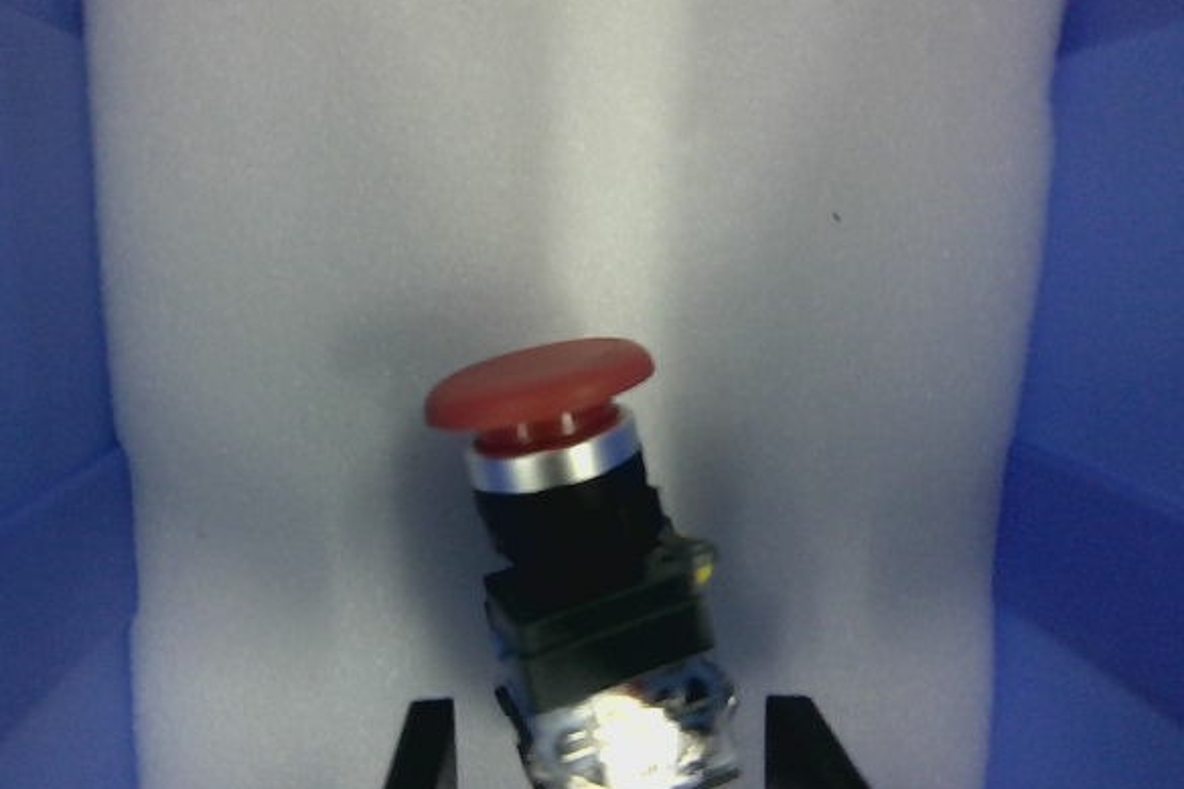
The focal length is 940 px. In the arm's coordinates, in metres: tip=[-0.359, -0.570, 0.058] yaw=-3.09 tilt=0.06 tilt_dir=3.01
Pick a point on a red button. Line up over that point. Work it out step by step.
Red button: pixel (566, 532)
Spot straight below the gripper: (607, 742)
Gap right in the image ≈ -0.006 m
Gap up in the image ≈ 0.038 m
Image right, in the arm's axes = (cos(yaw), sin(yaw)) = (cos(-3.09), sin(-3.09)) = (-0.999, -0.052)
Image up, in the arm's axes = (-sin(yaw), cos(yaw)) = (0.052, -0.999)
Move = gap right × image right + gap up × image up = -0.006 × (-0.999, -0.052) + 0.038 × (0.052, -0.999) = (0.008, -0.038) m
Goal = tip + move = (-0.359, -0.570) + (0.008, -0.038) = (-0.351, -0.608) m
Distance to move = √(0.008² + (-0.038)²) = 0.039 m
Lined up before moving (within 0.02 m)? 0.039 ≥ 0.02, so no
